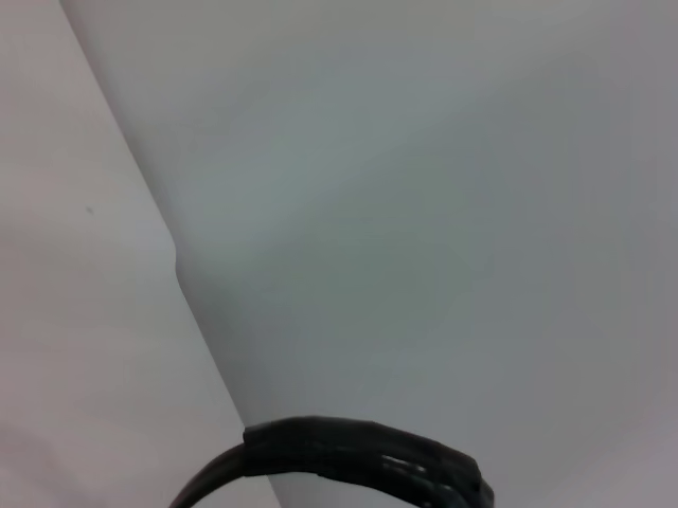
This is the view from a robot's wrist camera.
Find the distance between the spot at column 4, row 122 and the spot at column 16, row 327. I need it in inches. Roughly 7.6 inches.
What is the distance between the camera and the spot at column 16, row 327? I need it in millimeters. The depth is 351 millimeters.
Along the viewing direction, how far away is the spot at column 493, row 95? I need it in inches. It's about 19.6 inches away.
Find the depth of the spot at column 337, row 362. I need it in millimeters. It's 500 millimeters away.
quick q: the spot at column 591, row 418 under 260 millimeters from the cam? No.
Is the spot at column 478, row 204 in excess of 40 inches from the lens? No.
